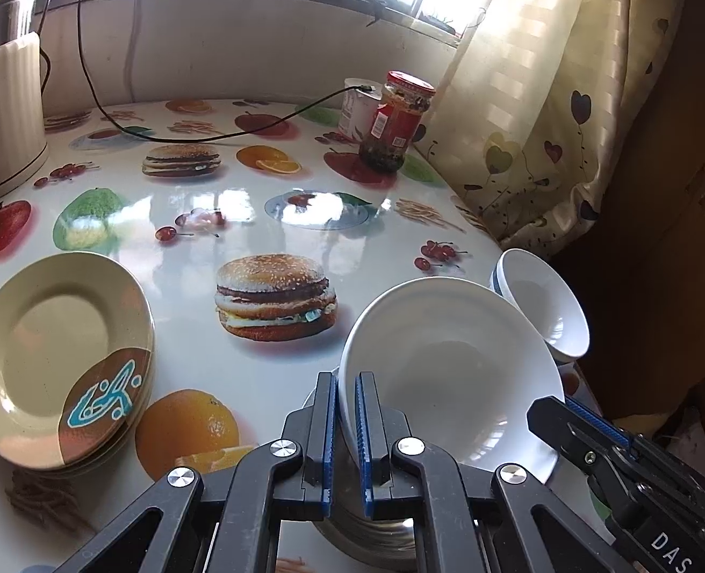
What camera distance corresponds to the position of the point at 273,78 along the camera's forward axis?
483 mm

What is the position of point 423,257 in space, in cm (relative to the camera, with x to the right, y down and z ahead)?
(7.5, -3.1, 34.1)

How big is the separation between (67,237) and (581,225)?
78.9 centimetres

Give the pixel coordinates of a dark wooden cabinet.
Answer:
(683, 180)

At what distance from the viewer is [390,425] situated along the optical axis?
8.8 centimetres

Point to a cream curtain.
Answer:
(548,100)

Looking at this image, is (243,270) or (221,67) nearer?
(243,270)

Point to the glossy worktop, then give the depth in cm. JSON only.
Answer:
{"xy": [247, 218], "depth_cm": 29.6}

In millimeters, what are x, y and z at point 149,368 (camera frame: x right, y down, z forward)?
(-108, 43, 148)

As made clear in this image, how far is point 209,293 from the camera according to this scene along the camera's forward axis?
0.756 feet

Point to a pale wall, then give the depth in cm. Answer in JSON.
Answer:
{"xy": [237, 67], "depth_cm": 44.2}

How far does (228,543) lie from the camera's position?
4.5cm

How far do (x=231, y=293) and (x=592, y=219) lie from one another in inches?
25.98

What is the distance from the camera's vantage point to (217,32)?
1.241 feet

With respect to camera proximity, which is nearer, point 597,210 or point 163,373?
point 163,373

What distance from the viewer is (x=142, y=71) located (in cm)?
37.0

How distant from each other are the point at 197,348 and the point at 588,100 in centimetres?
67.0

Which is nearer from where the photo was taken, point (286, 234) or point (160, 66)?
point (286, 234)

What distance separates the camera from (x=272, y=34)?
0.417 m

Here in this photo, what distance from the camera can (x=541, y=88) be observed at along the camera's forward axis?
410 millimetres

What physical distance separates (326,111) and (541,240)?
1.546ft
